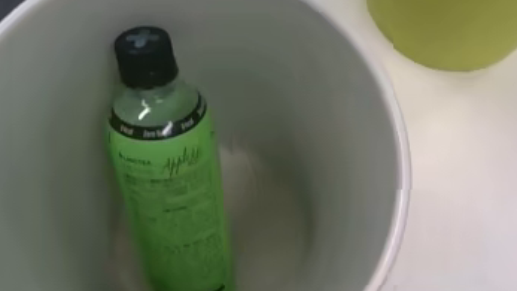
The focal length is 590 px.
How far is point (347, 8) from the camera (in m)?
0.523
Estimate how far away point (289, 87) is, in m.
0.346
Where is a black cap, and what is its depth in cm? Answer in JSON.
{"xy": [140, 58], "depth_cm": 30.2}
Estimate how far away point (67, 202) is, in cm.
37.3
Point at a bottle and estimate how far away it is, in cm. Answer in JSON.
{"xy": [161, 141], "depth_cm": 31.9}
